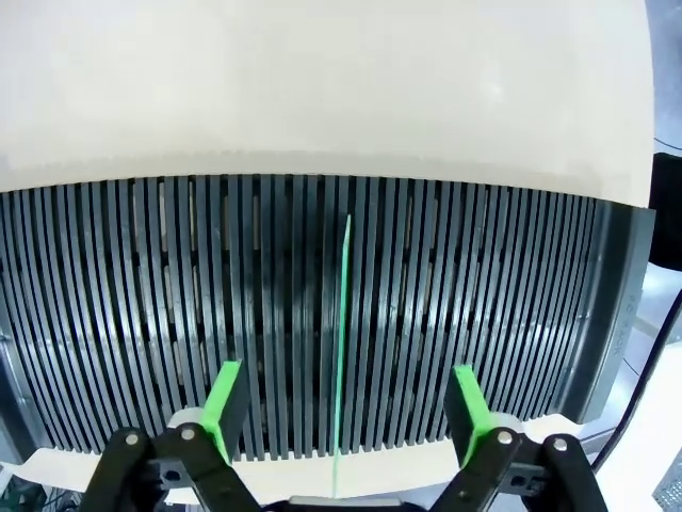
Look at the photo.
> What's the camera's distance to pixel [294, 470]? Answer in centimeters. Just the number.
25.9
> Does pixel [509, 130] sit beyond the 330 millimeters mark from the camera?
no
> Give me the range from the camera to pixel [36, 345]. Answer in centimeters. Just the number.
17.7
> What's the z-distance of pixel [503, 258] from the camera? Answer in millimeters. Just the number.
218
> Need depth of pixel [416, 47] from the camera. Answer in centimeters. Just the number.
19.6
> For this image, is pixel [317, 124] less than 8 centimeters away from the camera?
no
